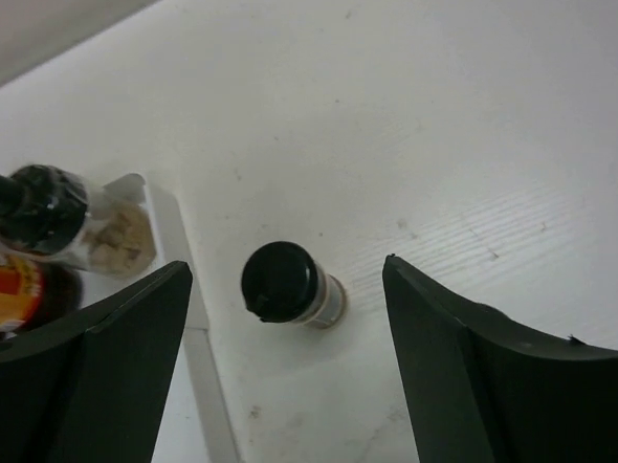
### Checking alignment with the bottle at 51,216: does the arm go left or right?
I'm going with left.

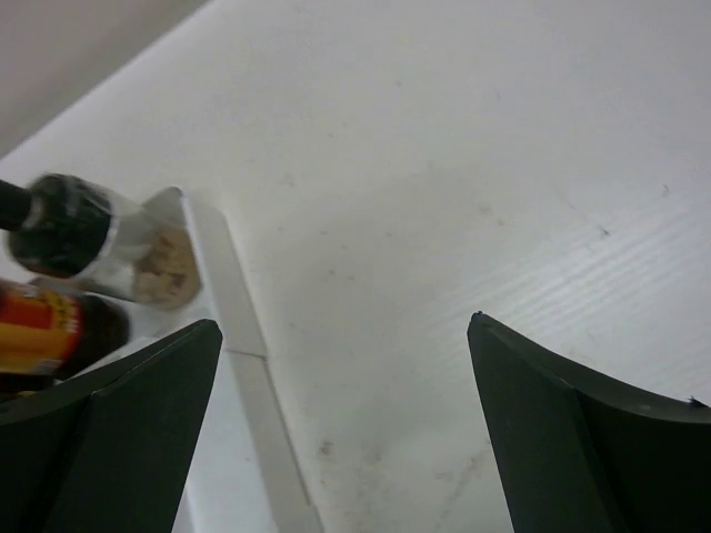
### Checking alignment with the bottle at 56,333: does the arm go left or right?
I'm going with left.

